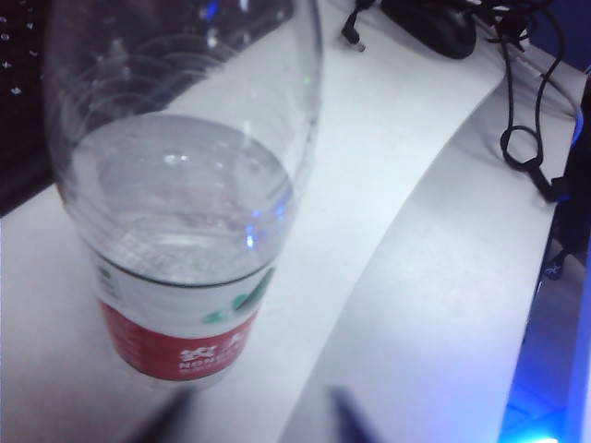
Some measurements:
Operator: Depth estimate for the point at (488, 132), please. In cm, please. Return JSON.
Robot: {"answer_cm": 47.1}
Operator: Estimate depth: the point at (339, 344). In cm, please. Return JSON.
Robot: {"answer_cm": 29.1}
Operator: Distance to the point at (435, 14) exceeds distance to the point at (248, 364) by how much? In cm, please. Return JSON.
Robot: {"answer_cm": 21.0}
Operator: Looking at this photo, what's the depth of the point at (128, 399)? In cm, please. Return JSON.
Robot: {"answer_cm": 20.2}
